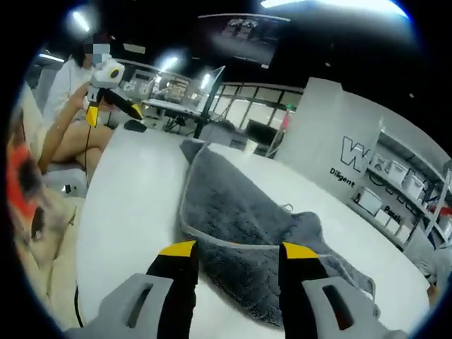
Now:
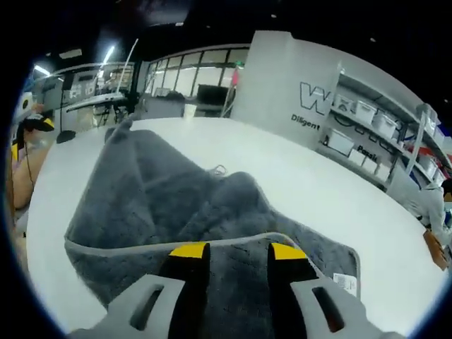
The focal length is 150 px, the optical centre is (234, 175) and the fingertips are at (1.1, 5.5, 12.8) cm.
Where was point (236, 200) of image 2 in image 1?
[308, 231]
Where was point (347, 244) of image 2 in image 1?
[367, 276]
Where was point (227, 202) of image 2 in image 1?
[303, 230]
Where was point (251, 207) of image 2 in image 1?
[313, 238]
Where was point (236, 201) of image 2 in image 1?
[308, 232]
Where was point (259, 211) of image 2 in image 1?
[317, 241]
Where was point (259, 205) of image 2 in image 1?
[318, 238]
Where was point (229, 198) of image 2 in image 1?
[304, 228]
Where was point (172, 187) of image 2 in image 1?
[259, 210]
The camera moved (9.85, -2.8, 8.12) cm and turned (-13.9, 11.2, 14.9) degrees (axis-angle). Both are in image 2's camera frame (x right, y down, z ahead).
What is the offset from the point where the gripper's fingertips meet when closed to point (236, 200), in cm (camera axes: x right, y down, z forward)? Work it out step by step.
Match in image 1: (308, 231)
Lens distortion: too large to triangulate
Estimated depth ≈ 20.2 cm
Right of the camera = (x - centre x) * depth / focal length = (236 - 234) * 20.2 / 150 = 0.3 cm
Down from the camera = (y - centre y) * depth / focal length = (200 - 175) * 20.2 / 150 = 3.4 cm
From the fingertips = (right, down, depth) - fingertips = (0.3, 3.4, 20.2) - (1.1, 5.5, 12.8) = (-0.8, -2.1, 7.4) cm
Between the fingers? no
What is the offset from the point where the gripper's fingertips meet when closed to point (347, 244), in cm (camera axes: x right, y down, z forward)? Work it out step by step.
Match in image 1: (367, 276)
Lens distortion: too large to triangulate
Estimated depth ≈ 19.3 cm
Right of the camera ≈ 20.7 cm
Down from the camera ≈ 12.4 cm
From the fingertips = (right, down, depth) - fingertips = (20.7, 12.4, 19.3) - (1.1, 5.5, 12.8) = (19.6, 6.9, 6.5) cm
Between the fingers? no
